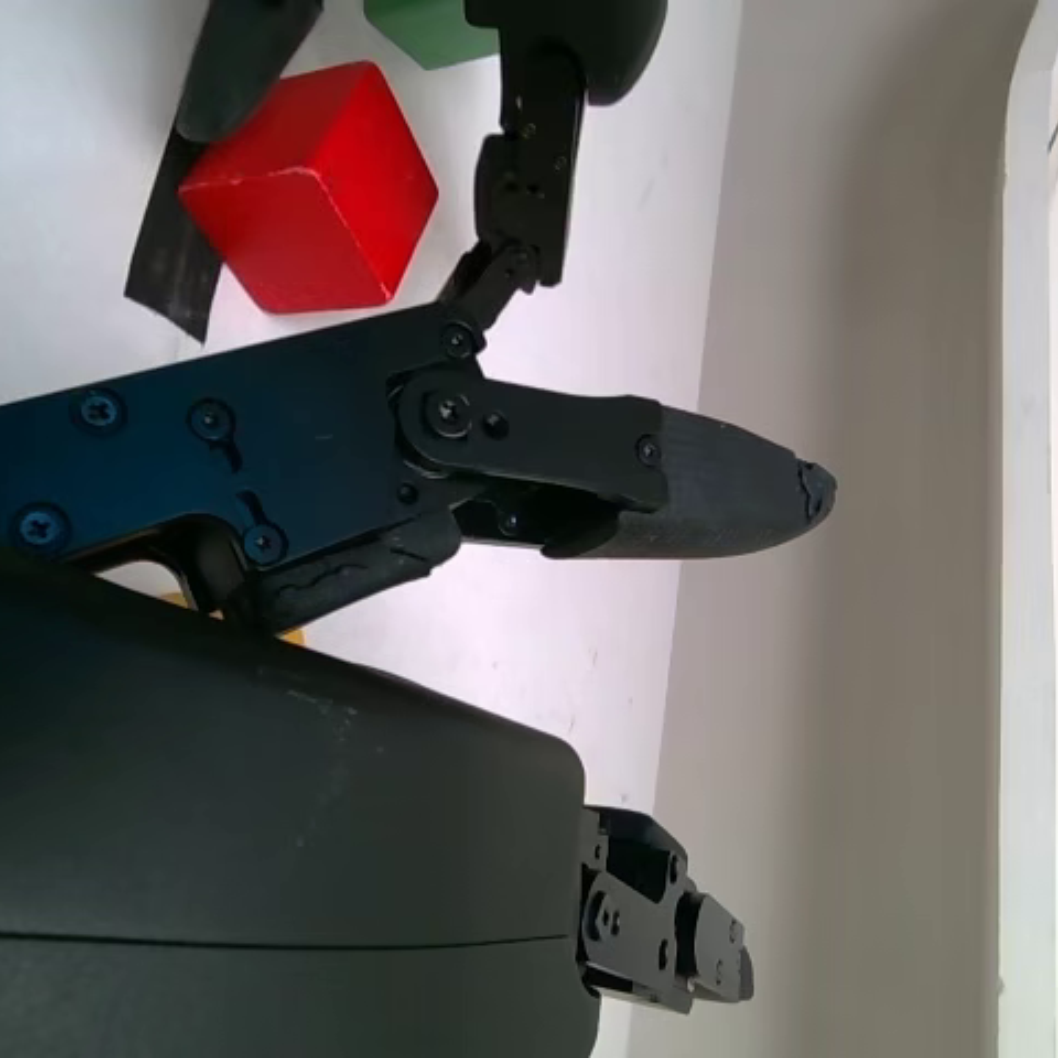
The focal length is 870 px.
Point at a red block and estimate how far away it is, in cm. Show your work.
Pixel: (311, 203)
Edges: (260, 110), (395, 290)
Apparent size = √((395 − 260)² + (290 − 110)²) = 225 px
Actual size ≈ 5.7 cm
Depth = focal length × actual size / apparent size = 870 × 5.7 / 225 = 22.0 cm
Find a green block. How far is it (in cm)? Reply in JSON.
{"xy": [444, 42], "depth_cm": 30.9}
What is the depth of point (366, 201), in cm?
22.3
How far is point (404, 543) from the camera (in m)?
0.089
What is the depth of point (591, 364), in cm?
52.5
